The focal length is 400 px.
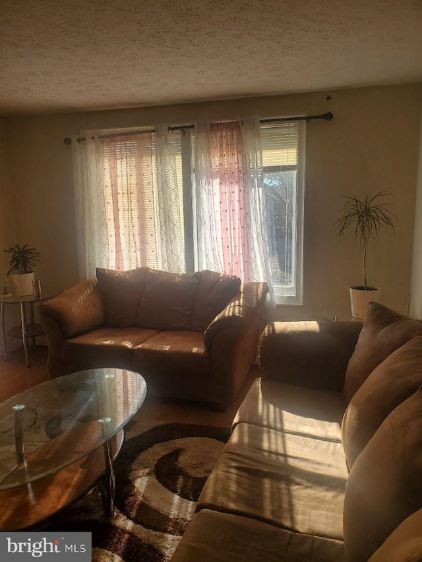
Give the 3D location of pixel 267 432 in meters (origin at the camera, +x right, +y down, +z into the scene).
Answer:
(0.25, 0.67, 1.75)

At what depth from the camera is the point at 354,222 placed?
352 cm

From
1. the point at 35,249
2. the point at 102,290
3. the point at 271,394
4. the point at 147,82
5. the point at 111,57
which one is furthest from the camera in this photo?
the point at 35,249

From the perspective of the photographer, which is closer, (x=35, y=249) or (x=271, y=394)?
(x=271, y=394)

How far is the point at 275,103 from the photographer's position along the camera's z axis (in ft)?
11.7

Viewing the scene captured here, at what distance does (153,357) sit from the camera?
297cm

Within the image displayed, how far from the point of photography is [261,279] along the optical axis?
367cm

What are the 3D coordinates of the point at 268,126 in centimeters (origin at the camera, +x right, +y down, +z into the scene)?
(51, -139, 357)

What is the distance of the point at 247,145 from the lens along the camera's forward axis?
11.6 feet

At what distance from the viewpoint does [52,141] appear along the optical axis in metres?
4.17

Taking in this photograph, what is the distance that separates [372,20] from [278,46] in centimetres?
56

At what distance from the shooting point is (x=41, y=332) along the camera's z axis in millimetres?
4070

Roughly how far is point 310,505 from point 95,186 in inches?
139

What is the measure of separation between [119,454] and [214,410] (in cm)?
81

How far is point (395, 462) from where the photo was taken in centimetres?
104

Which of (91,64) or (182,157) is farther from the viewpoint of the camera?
(182,157)

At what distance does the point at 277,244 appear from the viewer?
3719 millimetres

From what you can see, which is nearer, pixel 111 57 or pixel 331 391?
pixel 331 391

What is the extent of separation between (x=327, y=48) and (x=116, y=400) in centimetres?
246

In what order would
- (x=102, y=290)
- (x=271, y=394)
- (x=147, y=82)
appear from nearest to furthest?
1. (x=271, y=394)
2. (x=147, y=82)
3. (x=102, y=290)

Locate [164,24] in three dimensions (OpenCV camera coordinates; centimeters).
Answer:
(-25, -137, 212)

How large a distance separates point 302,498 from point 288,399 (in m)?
0.71

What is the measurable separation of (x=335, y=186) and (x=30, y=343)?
361 centimetres
